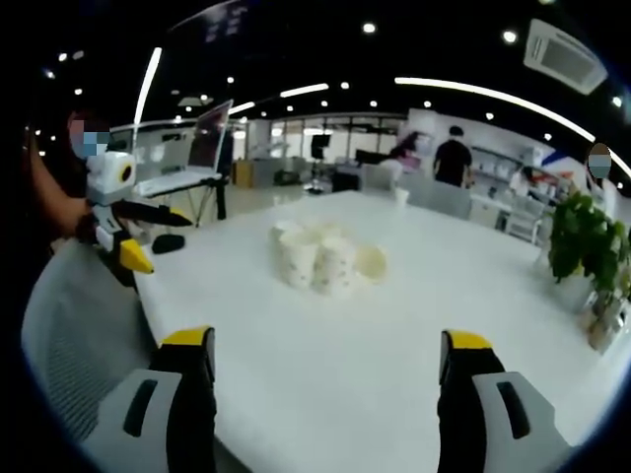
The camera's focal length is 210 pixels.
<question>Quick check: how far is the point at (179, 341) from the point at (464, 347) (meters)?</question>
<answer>0.138</answer>
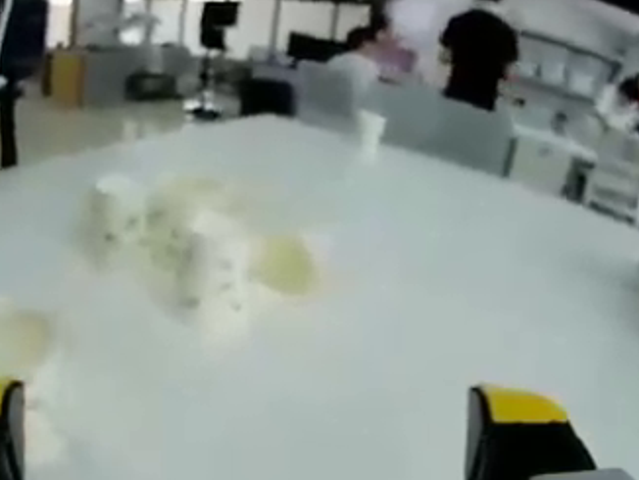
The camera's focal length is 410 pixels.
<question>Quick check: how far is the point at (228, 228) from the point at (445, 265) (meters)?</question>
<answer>0.318</answer>
